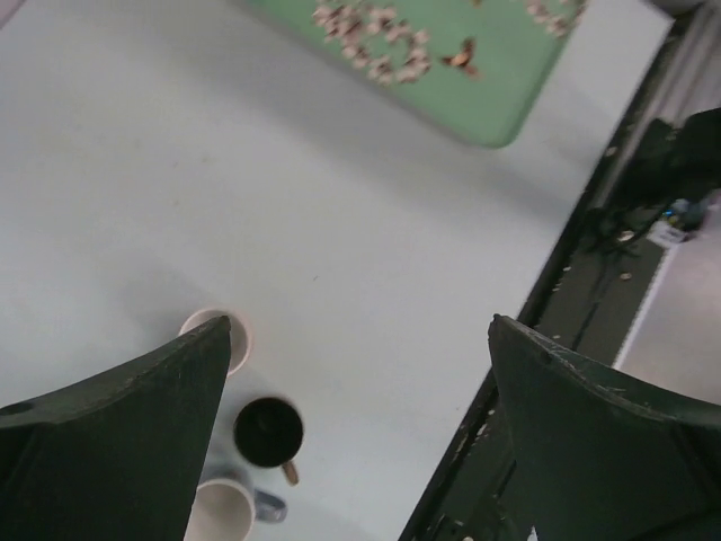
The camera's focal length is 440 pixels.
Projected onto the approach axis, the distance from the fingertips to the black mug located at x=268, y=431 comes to 3.1 in.
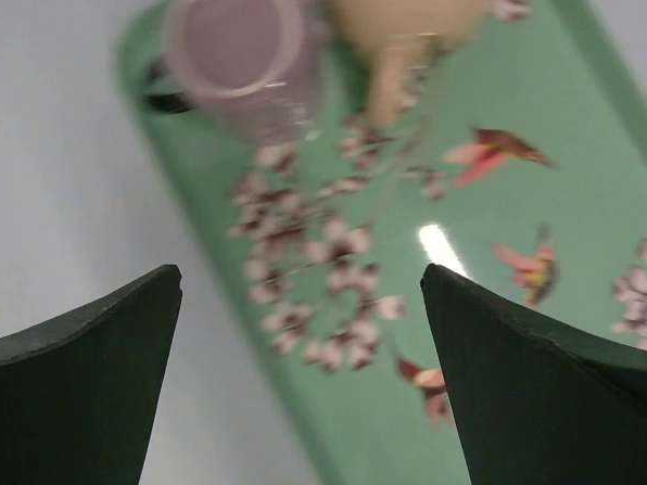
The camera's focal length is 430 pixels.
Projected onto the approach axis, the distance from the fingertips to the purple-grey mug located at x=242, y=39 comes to 5.3 in.
